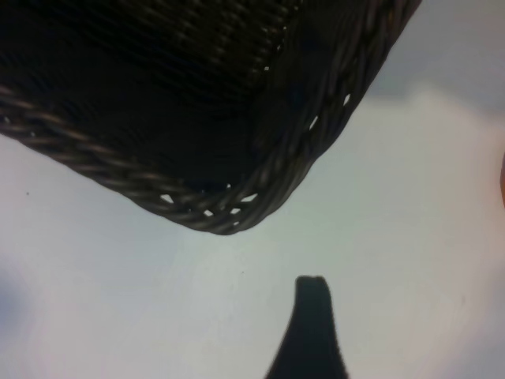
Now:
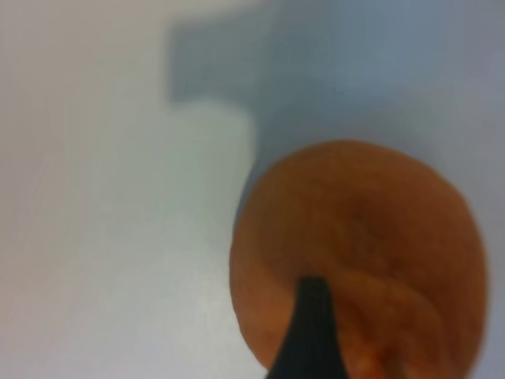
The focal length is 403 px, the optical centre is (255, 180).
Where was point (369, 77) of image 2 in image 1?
out of view
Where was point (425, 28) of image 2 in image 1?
out of view
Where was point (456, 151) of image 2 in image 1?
out of view
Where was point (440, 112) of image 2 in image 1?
out of view
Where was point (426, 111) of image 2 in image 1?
out of view
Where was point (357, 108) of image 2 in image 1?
out of view
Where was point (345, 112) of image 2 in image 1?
out of view
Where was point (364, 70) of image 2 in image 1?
out of view
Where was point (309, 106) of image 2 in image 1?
out of view
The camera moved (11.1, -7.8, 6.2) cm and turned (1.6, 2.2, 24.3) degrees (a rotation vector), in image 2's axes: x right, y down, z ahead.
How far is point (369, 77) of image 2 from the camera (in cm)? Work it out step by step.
Match in image 1: out of view, so can't triangulate
Estimated depth ≈ 19.3 cm
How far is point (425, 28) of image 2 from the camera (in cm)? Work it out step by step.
Match in image 1: out of view, so can't triangulate
Estimated depth ≈ 19.0 cm
